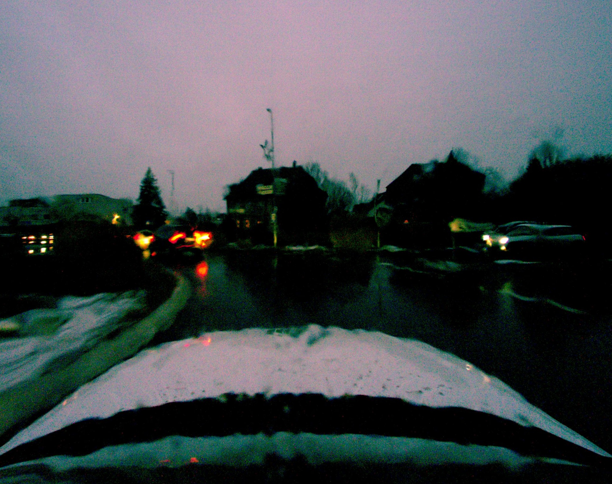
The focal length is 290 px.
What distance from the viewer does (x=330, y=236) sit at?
16752mm

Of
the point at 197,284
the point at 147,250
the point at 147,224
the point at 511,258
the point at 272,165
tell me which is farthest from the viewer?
the point at 147,224

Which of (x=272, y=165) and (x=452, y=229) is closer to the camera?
(x=452, y=229)

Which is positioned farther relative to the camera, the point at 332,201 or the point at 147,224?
the point at 147,224

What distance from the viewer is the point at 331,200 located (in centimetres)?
2555

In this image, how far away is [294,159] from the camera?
17107 millimetres

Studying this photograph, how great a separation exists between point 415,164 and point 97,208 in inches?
2883

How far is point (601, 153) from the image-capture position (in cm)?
2790

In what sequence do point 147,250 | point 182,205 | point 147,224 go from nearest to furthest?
point 147,250, point 182,205, point 147,224

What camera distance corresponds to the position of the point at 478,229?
10401 mm

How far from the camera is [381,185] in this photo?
16.0 metres

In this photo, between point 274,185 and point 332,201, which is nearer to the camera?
point 274,185

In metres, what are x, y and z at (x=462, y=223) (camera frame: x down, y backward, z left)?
(-0.67, -10.51, -5.49)

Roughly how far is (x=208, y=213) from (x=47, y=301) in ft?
97.8

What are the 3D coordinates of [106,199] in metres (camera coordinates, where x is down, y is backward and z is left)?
(-11.10, -70.94, 52.88)

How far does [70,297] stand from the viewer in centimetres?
473

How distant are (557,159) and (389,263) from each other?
1491 centimetres

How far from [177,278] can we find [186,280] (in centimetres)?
24

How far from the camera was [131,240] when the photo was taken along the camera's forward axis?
19.9ft

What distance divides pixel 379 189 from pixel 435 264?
269 inches

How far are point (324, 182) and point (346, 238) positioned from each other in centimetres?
943

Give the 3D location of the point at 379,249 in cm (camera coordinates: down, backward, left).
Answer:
(38, -1555, -382)

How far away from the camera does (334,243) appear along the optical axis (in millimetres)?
16824
